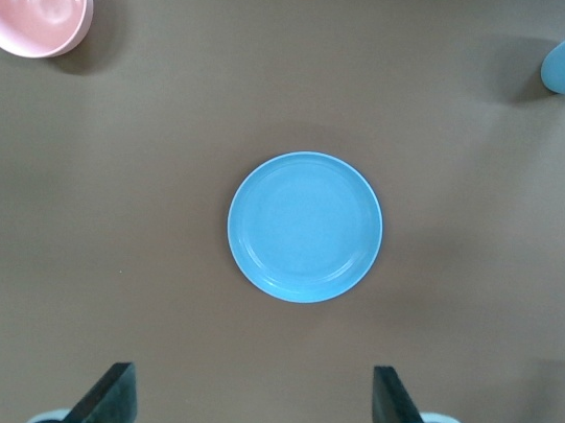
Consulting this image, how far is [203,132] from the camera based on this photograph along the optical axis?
1.732 feet

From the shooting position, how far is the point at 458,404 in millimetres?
579

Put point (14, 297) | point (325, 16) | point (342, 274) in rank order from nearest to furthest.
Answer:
point (325, 16)
point (342, 274)
point (14, 297)

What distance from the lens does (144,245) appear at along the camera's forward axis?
55.7 cm

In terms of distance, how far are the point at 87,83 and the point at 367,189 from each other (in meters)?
0.383

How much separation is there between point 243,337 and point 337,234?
0.202m

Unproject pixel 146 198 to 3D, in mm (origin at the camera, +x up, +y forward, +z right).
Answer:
(17, 546, -183)

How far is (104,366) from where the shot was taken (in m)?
0.592

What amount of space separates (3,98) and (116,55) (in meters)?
0.163

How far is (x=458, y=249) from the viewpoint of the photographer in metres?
0.539

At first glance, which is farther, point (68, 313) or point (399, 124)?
point (68, 313)

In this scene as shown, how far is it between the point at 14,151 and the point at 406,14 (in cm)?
53.6

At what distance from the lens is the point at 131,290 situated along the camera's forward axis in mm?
569

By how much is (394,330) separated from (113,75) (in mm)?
508

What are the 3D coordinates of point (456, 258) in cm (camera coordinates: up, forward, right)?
(-6.4, 54.1, 23.6)

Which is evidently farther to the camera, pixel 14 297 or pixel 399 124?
pixel 14 297

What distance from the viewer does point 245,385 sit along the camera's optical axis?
23.12 inches

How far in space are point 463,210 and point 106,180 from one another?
47.7 centimetres

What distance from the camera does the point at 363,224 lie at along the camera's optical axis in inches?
20.88

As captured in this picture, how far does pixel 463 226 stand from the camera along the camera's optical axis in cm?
53.4

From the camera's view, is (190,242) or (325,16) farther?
(190,242)

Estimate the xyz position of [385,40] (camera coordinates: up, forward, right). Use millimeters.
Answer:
(209, 500, 126)

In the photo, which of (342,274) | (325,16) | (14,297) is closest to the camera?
(325,16)
